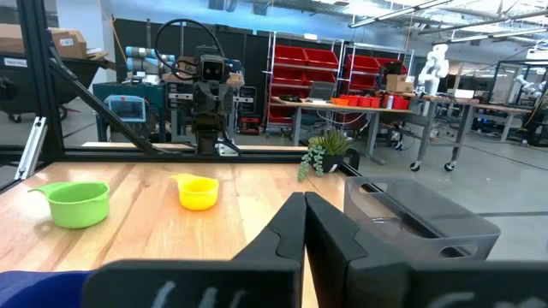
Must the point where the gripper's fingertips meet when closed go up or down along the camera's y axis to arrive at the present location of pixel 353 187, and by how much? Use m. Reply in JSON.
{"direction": "down", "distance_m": 0.037}

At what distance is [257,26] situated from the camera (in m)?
4.642

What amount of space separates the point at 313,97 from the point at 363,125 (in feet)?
2.664

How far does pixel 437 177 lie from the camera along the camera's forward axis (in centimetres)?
320.0

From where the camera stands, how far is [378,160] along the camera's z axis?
3583 mm

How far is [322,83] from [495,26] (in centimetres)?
349.3

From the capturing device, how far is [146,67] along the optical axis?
243.9cm

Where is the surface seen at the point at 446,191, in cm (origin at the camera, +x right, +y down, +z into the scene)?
(174.3, 37.0, 282.6)

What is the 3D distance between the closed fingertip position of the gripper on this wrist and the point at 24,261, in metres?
0.401

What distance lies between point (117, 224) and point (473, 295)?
0.481m

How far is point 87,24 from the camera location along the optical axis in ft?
13.544

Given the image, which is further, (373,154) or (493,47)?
(493,47)

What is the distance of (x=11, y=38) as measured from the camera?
3099mm

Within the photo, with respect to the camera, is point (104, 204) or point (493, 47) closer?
point (104, 204)

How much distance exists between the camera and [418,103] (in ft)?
11.710

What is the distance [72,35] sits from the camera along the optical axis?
3960mm

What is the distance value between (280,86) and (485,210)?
9.607 feet

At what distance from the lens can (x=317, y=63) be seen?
427.9 centimetres

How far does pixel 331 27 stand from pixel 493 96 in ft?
9.733

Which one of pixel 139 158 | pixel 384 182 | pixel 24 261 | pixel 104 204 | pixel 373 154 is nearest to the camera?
pixel 24 261

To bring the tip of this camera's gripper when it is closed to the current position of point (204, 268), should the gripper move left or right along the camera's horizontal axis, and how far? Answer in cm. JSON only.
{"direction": "left", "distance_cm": 2.0}

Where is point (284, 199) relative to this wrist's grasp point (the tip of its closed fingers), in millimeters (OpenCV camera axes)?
(6, 71, 447)

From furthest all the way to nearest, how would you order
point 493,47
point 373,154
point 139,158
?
1. point 493,47
2. point 373,154
3. point 139,158

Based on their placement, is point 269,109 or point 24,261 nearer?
point 24,261

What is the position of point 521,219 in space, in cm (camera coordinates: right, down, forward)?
(212.2, 55.7, 237.8)

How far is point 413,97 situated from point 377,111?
0.461 meters

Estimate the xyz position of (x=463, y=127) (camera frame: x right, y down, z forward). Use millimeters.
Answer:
(2347, -342, 3453)
